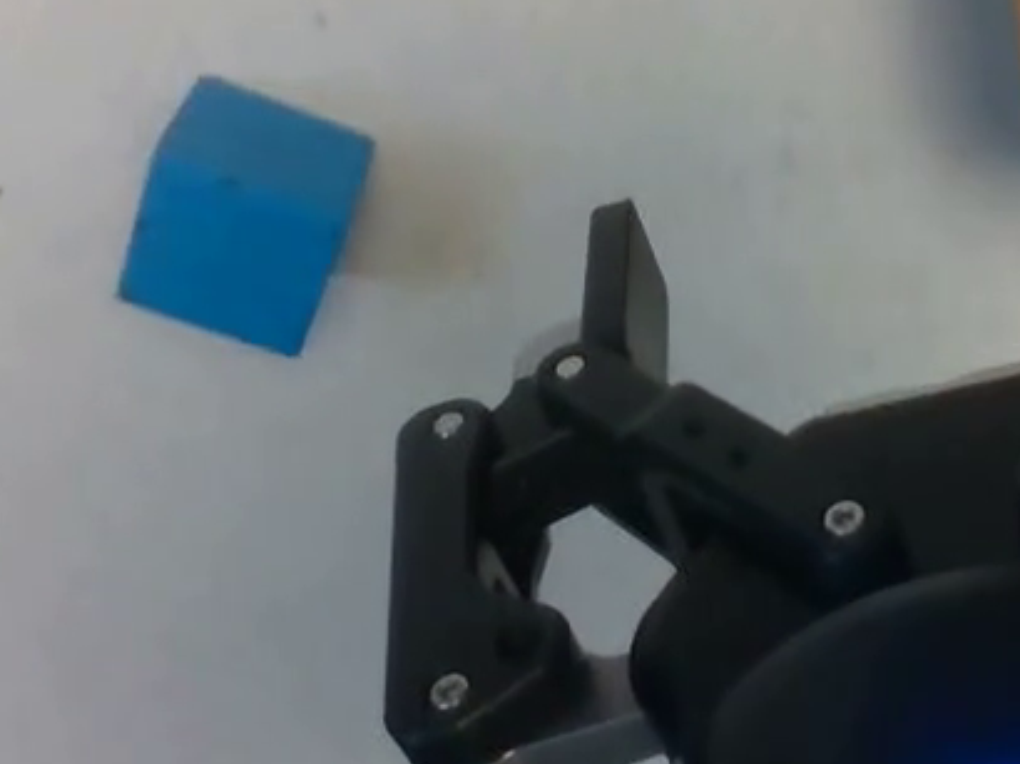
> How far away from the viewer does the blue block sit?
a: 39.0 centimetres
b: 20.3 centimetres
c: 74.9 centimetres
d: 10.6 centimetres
a
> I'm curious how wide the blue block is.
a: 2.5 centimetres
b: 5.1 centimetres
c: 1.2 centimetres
b
